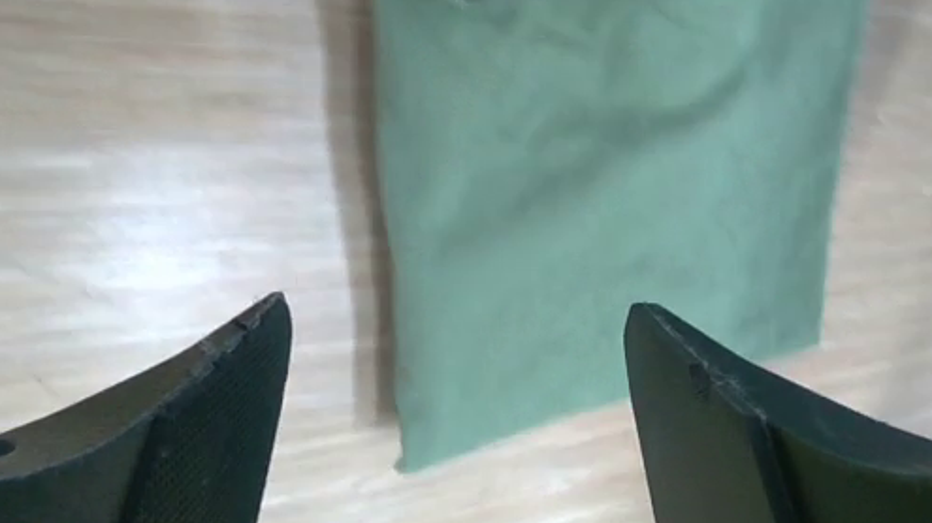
Is a right pan the correct fix for the green cloth at 618,29 being off-centre?
yes

Would the horizontal pixel coordinate of the centre be larger than that of the green cloth at 618,29?
no

